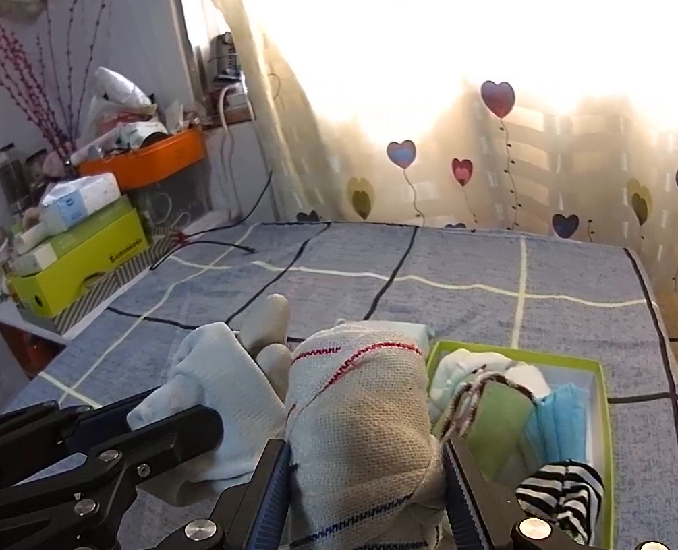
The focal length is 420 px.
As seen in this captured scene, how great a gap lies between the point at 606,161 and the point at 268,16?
0.604 m

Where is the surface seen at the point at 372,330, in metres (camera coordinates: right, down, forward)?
(0.010, 0.016, 0.121)

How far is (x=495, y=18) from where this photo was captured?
0.525 metres

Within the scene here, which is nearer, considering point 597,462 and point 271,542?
point 271,542

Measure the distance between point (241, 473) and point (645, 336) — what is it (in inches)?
15.92

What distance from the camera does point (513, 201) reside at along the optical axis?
671 mm

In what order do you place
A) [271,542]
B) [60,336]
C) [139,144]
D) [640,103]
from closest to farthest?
[271,542]
[640,103]
[60,336]
[139,144]

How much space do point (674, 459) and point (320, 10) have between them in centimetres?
75.6

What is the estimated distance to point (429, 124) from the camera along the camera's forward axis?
63.3 centimetres

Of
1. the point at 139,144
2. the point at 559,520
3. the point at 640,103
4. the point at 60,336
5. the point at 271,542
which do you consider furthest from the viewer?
the point at 139,144

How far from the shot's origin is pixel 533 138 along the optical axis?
0.584 m

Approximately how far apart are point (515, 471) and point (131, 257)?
0.804 m

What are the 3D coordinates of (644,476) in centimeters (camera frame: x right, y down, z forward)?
(23.2, 14.3, 22.2)

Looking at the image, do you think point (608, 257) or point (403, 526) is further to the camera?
point (608, 257)

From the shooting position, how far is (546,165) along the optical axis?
587mm

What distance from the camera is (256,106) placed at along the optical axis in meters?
0.676

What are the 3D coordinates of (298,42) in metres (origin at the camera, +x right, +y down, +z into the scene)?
(-0.074, -0.408, 0.639)

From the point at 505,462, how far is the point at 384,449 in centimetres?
19.1

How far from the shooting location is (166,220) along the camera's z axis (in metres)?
0.864

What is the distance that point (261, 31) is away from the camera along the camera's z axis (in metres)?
0.621

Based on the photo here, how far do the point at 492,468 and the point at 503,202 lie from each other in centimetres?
54.8

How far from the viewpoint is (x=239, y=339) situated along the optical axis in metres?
0.168

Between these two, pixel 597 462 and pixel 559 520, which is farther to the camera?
pixel 597 462
